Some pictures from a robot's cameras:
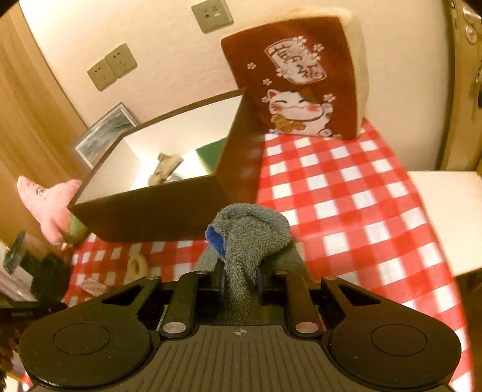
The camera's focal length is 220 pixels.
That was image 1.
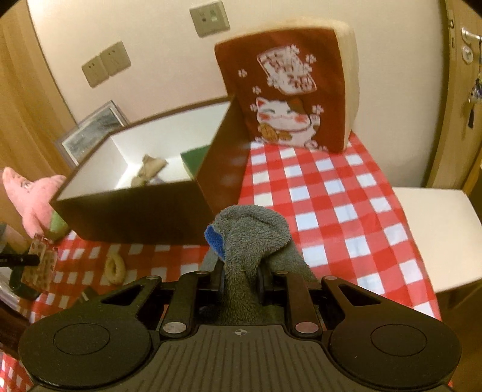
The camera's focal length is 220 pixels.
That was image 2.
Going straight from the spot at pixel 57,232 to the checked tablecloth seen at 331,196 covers 569 mm.
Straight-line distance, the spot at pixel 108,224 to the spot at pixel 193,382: 346 mm.
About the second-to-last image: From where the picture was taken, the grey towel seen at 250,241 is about 124 mm away.
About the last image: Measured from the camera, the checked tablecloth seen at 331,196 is 308 mm away.
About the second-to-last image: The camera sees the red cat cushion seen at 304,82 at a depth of 315 mm.
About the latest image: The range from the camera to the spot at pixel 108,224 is 317 mm.
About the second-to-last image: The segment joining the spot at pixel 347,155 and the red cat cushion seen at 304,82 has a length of 140 mm.
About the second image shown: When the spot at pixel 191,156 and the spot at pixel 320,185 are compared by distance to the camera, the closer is the spot at pixel 320,185.
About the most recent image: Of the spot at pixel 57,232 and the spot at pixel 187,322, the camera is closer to the spot at pixel 187,322.
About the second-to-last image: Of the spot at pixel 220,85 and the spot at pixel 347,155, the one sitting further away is the spot at pixel 220,85.
